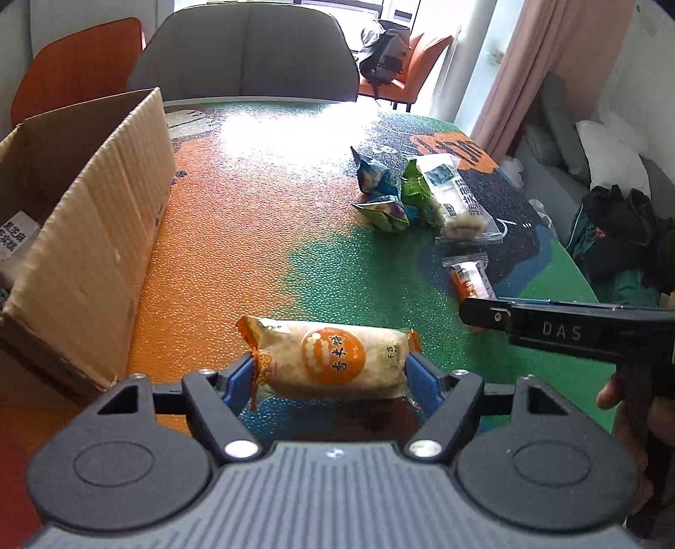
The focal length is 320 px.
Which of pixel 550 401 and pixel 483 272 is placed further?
pixel 483 272

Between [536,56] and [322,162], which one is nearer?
[322,162]

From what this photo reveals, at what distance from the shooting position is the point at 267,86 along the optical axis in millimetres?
547

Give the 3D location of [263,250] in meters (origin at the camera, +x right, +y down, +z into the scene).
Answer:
(-0.051, -0.024, 0.223)

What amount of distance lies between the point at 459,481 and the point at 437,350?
6.09 inches

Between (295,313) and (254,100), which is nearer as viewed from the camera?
(295,313)

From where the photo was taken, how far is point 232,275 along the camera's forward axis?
0.669ft

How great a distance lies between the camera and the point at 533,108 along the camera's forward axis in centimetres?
143.0

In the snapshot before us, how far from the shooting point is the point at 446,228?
0.827 ft

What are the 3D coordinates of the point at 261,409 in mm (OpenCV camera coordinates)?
(-39, 66, 155)

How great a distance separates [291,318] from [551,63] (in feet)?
6.721

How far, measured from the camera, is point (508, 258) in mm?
271

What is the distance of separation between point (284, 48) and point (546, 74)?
1.756 meters

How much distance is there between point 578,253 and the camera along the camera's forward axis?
118.5 cm

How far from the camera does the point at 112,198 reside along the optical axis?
4.80 inches

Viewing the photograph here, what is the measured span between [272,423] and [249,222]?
0.504ft

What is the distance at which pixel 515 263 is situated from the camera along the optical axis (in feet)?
0.888

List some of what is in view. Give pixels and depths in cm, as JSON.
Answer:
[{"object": "cardboard box", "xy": [85, 237], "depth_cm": 9.9}, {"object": "rice cracker pack", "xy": [333, 359], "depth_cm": 13.6}]
